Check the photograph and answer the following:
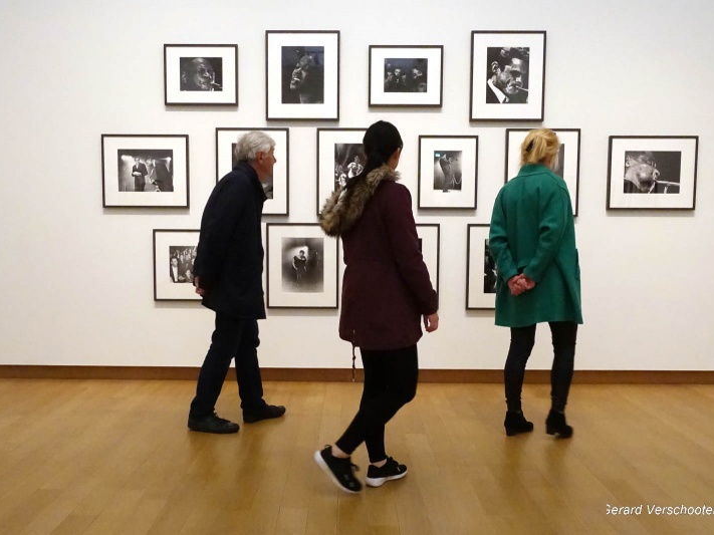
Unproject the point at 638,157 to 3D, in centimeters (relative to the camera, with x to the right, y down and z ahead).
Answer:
(218, -86, 455)

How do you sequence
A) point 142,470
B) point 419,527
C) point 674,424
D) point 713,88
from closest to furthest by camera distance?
point 419,527
point 142,470
point 674,424
point 713,88

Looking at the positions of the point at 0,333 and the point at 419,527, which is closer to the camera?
the point at 419,527

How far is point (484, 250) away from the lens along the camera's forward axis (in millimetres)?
4603

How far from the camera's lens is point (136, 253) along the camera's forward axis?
4686 mm

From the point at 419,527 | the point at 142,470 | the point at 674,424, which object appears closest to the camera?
the point at 419,527

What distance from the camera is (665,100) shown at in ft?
14.9

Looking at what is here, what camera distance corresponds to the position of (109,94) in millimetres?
4595

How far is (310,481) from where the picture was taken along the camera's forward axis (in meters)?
2.80

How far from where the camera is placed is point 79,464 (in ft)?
9.87

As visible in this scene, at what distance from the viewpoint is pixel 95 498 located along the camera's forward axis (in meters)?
2.62

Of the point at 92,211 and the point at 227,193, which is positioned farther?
the point at 92,211

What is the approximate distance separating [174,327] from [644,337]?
12.2ft

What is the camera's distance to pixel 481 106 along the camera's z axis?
4526 millimetres

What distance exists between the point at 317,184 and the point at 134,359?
6.64 ft

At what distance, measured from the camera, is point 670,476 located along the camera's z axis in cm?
287

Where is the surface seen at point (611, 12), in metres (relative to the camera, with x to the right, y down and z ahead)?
(1.94, -1.95, 4.49)

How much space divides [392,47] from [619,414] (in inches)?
122

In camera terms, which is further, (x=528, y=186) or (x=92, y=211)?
(x=92, y=211)

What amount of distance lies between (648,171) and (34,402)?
4.81 metres

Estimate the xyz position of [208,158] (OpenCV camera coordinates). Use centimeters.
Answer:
(-116, -85, 463)

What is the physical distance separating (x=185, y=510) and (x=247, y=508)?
26 cm

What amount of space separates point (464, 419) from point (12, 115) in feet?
13.4
